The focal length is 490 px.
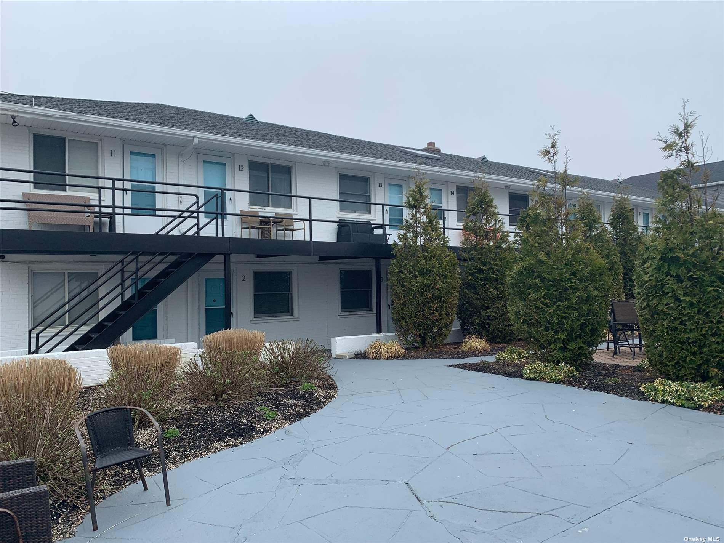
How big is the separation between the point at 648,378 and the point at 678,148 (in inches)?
154

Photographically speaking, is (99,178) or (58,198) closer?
(99,178)

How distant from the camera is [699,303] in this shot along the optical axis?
722 centimetres

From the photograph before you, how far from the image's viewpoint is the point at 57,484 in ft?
14.1

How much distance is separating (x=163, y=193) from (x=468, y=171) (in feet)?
34.5

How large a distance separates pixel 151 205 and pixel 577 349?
10199mm

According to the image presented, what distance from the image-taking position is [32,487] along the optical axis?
3.43 metres

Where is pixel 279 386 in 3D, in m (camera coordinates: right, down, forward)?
(-1.42, 1.98, 8.40)

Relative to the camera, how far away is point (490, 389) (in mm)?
8312

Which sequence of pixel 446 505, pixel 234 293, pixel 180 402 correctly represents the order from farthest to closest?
pixel 234 293
pixel 180 402
pixel 446 505

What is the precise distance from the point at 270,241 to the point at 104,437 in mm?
7353

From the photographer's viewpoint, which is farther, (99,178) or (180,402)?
(99,178)

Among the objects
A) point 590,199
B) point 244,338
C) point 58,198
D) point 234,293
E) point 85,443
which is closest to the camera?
point 85,443

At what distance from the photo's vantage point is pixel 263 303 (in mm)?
14070

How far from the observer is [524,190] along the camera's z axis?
18.7 m

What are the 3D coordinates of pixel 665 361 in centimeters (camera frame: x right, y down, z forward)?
(472, 141, 759)

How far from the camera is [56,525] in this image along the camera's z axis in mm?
3871

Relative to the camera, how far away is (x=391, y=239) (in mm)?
15125

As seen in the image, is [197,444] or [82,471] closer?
[82,471]

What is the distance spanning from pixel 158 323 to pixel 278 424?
7.03 meters

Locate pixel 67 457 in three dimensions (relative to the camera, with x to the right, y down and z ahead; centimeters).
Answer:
(-270, 171, 447)

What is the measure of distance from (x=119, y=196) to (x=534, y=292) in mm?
9613

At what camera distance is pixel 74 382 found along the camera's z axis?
4.95m
